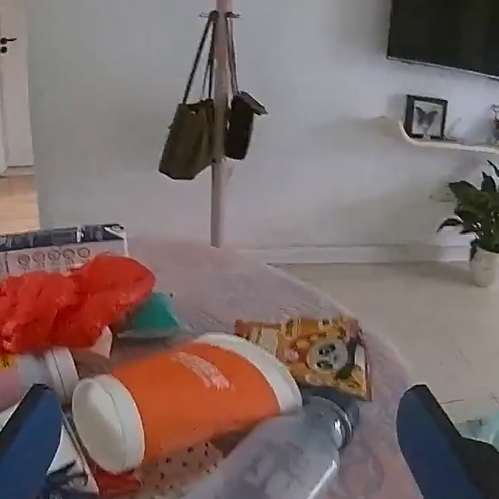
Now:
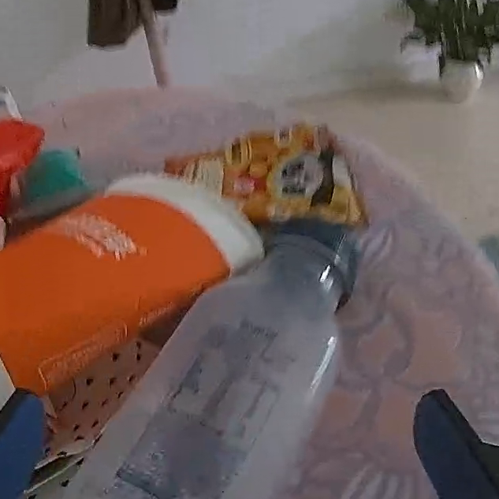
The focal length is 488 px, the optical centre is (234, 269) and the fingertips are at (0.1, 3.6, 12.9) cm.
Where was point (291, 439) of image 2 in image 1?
out of view
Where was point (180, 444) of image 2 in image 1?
[244, 497]
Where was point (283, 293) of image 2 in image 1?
[309, 430]
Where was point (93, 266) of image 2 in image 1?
[202, 392]
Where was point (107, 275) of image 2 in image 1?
[210, 399]
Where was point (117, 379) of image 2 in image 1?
[188, 463]
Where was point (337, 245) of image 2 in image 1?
[347, 409]
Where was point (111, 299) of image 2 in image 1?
[210, 414]
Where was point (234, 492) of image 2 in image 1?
out of view
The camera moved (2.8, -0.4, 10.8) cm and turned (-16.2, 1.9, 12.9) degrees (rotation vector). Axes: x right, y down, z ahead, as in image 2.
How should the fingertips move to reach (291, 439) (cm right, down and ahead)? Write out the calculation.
Same point in image 1: out of view, so can't triangulate
Depth by eye: about 13.0 cm
Right of the camera: about 1.6 cm
Down from the camera: about 4.8 cm
From the fingertips = (right, down, depth) - fingertips = (1.6, 4.8, 13.0) - (0.1, 3.6, 12.9) = (1.5, 1.2, 0.1) cm
Is that point where the fingertips would close? maybe
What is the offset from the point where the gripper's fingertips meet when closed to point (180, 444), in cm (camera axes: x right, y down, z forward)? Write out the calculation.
Same point in image 1: (244, 497)
Lens distortion: too large to triangulate
Depth by eye: about 11.8 cm
Right of the camera: about -1.4 cm
Down from the camera: about 4.5 cm
From the fingertips = (right, down, depth) - fingertips = (-1.4, 4.5, 11.8) - (0.1, 3.6, 12.9) = (-1.5, 0.9, -1.1) cm
Is that point where the fingertips would close? yes
